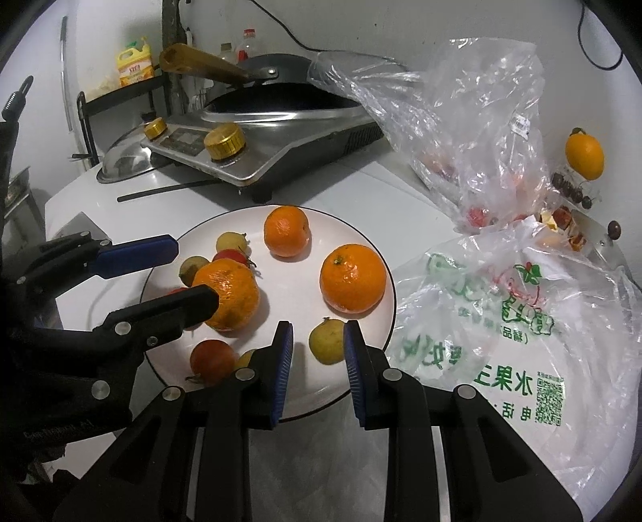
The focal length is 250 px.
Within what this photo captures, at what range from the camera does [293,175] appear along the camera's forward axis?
0.957ft

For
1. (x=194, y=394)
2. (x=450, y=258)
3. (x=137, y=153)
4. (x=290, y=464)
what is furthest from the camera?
(x=137, y=153)

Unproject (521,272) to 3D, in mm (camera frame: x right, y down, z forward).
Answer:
(185, 8, 168)

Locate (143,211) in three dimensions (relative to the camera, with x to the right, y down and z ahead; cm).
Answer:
(-23.7, -7.0, 27.0)

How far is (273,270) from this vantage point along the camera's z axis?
7.74 inches

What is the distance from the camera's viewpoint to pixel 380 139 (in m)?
0.467

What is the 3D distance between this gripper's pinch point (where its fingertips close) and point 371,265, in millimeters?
51

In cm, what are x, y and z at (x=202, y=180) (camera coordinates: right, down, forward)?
(-16.6, -11.8, 31.6)

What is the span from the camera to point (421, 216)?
274 millimetres

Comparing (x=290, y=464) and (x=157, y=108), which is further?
(x=157, y=108)

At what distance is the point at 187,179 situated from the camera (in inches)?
12.77

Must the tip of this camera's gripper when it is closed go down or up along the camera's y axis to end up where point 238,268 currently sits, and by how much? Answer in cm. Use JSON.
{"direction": "up", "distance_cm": 3.3}

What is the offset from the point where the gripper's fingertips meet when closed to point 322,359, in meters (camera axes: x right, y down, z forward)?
(0.002, 0.021, 0.010)

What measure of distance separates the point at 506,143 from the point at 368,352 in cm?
29.8

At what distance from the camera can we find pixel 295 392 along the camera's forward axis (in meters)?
0.127

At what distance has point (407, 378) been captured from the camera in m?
0.074

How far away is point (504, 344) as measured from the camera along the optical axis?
0.155 meters

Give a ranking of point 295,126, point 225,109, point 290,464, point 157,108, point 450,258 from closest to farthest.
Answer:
point 290,464 < point 450,258 < point 295,126 < point 225,109 < point 157,108

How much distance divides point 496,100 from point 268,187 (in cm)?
29.3

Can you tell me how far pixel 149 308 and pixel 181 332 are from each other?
0.057 feet

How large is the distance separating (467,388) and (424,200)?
0.939 ft

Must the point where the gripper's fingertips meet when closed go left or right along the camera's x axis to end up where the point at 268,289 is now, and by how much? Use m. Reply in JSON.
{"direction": "left", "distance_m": 0.038}

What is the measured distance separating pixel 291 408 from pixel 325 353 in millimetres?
38

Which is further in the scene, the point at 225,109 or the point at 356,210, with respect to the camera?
the point at 225,109

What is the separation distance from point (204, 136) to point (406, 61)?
47.6cm

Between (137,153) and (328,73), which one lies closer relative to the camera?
(328,73)

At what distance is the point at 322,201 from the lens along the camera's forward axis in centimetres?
28.4
